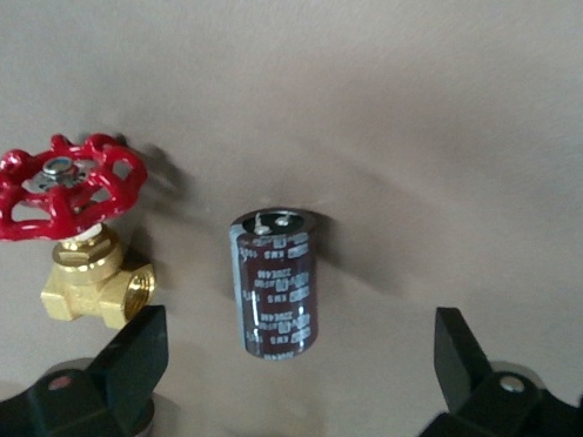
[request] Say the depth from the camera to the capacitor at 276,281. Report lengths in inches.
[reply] Roughly 6.0 in from the viewpoint.
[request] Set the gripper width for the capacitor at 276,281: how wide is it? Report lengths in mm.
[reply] Something like 28 mm.
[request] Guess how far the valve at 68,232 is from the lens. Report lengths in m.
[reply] The depth is 0.137 m.
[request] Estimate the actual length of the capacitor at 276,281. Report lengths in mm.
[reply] About 52 mm.
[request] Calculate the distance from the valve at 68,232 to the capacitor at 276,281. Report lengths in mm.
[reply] About 66 mm.
